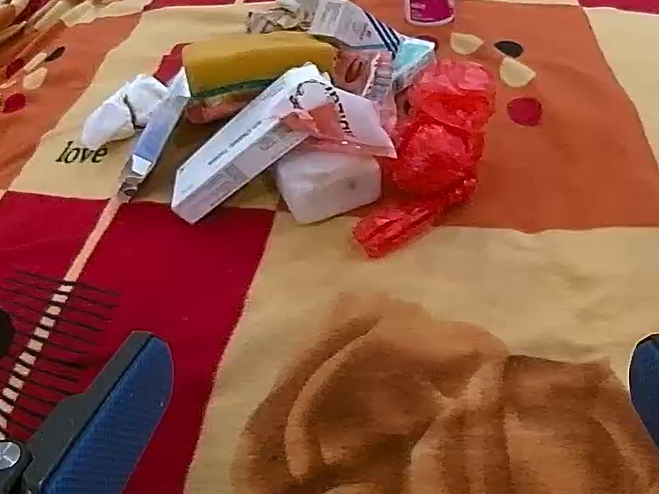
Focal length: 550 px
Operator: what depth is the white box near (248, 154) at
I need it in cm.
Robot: About 31.4 centimeters.
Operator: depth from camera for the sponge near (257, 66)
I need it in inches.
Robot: Approximately 13.2 inches.
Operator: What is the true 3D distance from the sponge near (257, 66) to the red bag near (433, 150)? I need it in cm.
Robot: 12.5 centimeters
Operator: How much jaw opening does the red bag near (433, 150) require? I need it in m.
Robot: Maybe 0.050 meters.
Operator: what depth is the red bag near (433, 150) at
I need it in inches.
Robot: Roughly 12.2 inches.
